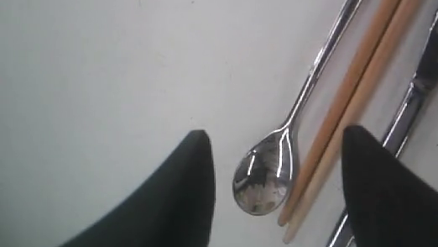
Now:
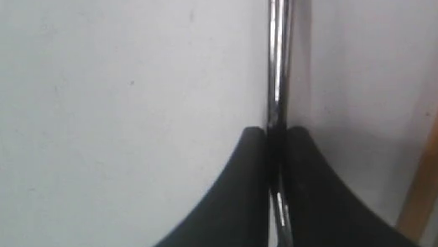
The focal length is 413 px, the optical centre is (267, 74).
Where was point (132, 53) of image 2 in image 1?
[217, 1]
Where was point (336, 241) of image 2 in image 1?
on the gripper
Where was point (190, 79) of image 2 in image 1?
[248, 19]
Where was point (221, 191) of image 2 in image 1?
on the gripper
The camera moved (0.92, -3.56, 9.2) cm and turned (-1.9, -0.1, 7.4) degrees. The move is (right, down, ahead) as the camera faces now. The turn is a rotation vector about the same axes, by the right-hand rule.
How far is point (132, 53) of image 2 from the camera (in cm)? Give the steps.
In image 1: (217, 1)
Lens distortion: small
Without the rotation = (217, 1) rotated by (1.9, 0.1, -7.4) degrees = (207, -6)
Shift in x = 207 - 132 = 75 px
Pixels from centre = 207 - 267 = -60 px
Depth = (focal length * move right - pixels from centre * move ahead) / shift = (413 * 0.92 - (-60) * 9.2) / 75 = (379.96 - (-552)) / 75 = 931.96 / 75 = 12.4 cm
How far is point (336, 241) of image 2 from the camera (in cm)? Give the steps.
In image 1: it moves with the camera, so can't triangulate
Estimated depth ~ 7.3 cm
